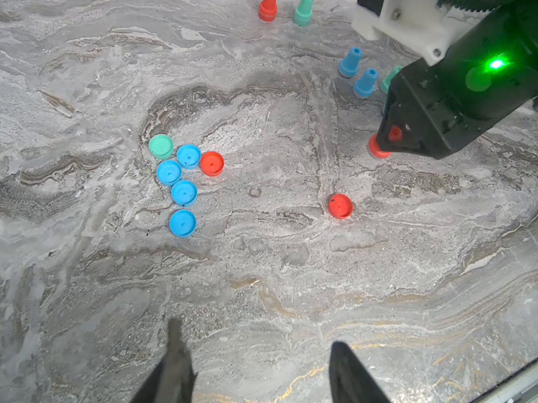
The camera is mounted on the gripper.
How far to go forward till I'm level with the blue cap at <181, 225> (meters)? 0.200
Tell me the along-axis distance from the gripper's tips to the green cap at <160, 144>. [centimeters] 26.7
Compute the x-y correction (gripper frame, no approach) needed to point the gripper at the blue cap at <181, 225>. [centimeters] 7.9 to the left and 8.9 down
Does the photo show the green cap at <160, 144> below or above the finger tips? above
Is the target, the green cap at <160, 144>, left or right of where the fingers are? left
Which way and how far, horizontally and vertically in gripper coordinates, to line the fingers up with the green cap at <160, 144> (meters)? 0.111 to the left and 0.033 down
